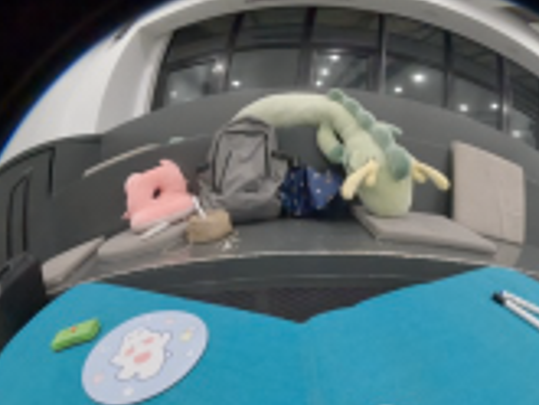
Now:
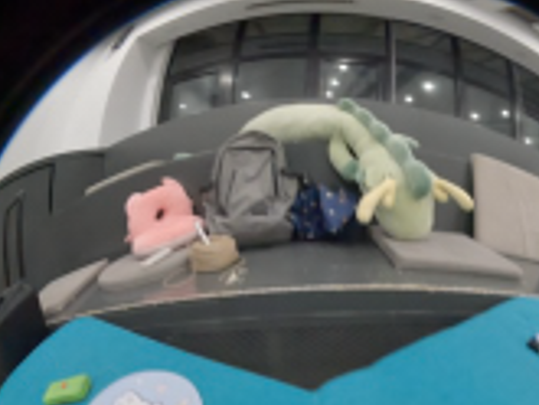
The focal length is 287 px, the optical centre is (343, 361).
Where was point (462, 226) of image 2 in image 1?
[440, 208]
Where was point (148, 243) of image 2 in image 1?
[146, 218]
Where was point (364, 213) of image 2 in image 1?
[347, 191]
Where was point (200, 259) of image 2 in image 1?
[197, 230]
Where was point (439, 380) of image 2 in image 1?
[409, 315]
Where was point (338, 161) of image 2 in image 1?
[325, 146]
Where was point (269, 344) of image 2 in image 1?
[259, 304]
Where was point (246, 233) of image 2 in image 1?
[239, 209]
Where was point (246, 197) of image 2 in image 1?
[239, 176]
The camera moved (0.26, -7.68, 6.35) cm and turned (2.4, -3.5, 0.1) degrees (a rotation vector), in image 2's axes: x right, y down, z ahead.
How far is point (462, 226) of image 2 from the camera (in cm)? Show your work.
Match in image 1: (440, 208)
Lens distortion: too large to triangulate
Estimated depth ≈ 110.9 cm
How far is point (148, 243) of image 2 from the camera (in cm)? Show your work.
Match in image 1: (146, 218)
Lens distortion: too large to triangulate
Estimated depth ≈ 72.6 cm
